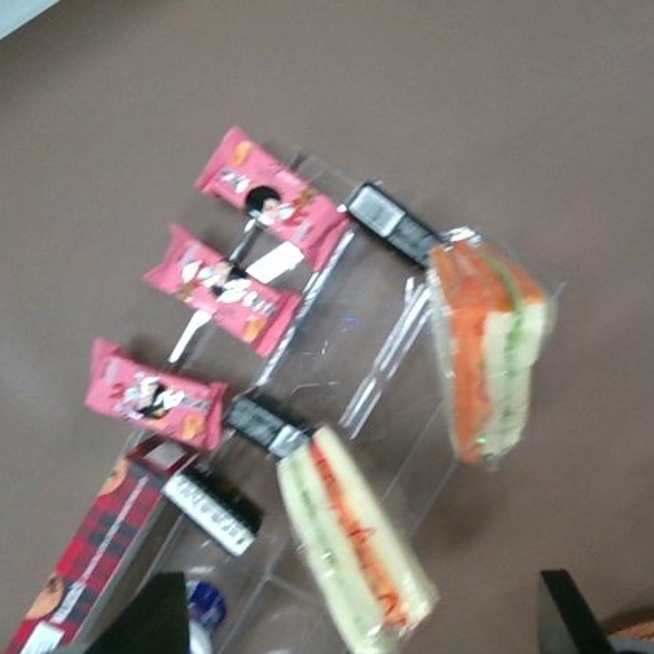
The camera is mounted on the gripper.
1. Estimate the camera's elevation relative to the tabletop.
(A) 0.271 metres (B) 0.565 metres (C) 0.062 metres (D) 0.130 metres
(B)
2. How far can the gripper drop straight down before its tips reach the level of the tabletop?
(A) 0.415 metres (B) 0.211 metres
(A)
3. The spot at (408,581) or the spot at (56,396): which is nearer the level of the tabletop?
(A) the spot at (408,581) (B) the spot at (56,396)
(B)
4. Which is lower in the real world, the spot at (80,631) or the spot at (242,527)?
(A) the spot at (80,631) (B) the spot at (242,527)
(A)
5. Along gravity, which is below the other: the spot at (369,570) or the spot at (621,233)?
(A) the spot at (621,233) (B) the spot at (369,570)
(A)
